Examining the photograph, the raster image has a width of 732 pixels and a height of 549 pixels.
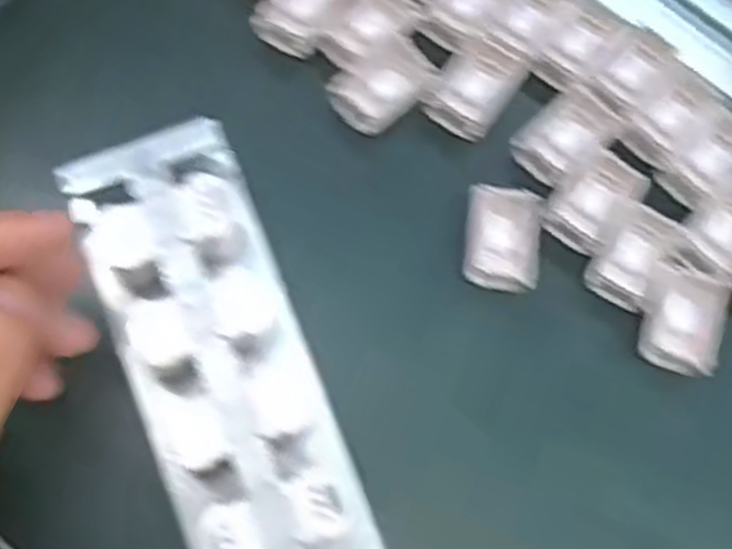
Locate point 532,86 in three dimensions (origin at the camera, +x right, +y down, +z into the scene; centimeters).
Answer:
(6.3, -7.2, 35.9)

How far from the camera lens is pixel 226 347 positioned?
0.951 feet

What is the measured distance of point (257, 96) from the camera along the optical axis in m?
0.357

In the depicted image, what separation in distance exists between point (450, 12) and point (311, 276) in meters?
0.114

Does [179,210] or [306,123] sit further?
[306,123]

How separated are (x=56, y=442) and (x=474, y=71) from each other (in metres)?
0.217

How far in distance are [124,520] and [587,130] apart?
0.234 meters

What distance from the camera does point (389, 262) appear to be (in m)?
0.365

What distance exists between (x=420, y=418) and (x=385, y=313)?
0.043 metres

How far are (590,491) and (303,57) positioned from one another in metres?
0.195

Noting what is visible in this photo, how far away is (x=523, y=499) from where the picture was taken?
1.174ft

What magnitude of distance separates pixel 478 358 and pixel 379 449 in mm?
52

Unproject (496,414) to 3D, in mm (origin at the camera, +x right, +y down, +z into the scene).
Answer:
(50, 54, 364)

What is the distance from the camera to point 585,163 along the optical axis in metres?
0.347

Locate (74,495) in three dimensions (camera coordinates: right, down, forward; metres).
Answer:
(-0.115, 0.087, 0.363)

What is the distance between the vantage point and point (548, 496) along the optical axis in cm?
35.6

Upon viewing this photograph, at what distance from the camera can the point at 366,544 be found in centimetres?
30.9

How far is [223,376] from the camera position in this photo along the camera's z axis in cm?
28.6

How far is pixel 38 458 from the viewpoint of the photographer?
0.360 metres

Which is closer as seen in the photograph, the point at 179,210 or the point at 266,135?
the point at 179,210
